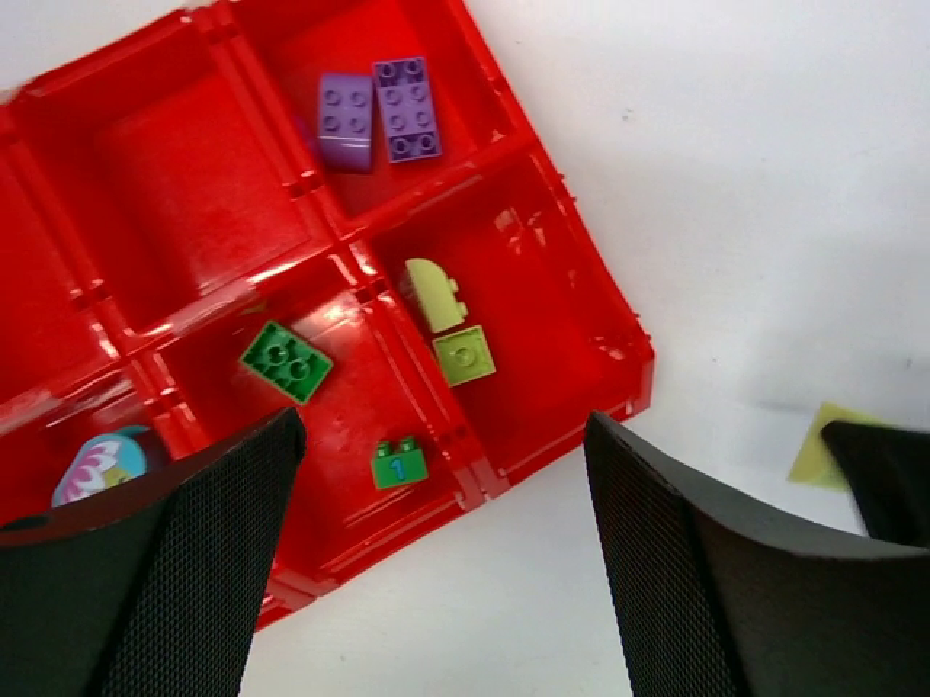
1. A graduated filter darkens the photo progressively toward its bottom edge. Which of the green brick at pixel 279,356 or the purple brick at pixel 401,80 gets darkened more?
the green brick
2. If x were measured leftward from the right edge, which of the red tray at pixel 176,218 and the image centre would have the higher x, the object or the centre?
the object
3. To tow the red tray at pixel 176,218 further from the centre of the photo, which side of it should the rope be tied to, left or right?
left
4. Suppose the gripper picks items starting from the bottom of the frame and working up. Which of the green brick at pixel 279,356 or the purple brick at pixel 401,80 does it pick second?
the purple brick
